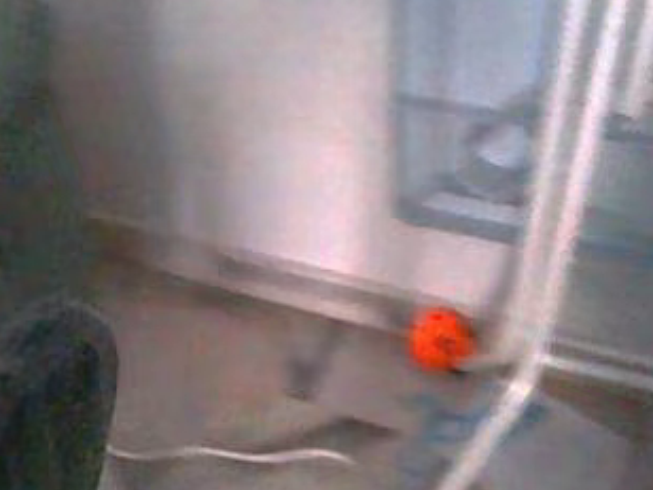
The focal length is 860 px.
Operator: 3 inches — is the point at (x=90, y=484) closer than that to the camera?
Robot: no
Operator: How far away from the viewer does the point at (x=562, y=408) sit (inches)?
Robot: About 41.8 inches from the camera.
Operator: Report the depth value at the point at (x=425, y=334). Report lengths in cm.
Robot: The point at (x=425, y=334) sits about 111.6 centimetres away.
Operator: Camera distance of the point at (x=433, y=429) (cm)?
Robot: Somewhere near 104.5 centimetres.
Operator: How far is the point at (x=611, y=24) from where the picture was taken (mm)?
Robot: 724 millimetres.
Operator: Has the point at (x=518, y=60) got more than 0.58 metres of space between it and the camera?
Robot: yes
